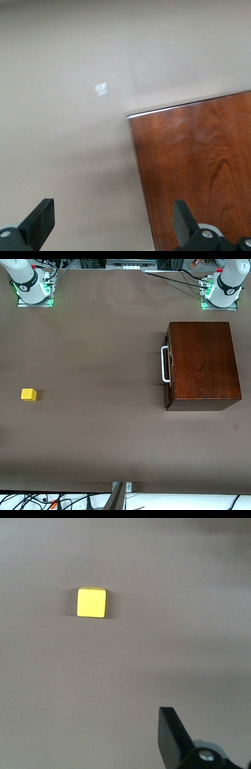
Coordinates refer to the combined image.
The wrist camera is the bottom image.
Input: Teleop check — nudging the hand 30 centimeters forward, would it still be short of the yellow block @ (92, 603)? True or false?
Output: True
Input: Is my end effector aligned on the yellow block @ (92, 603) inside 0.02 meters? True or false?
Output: False
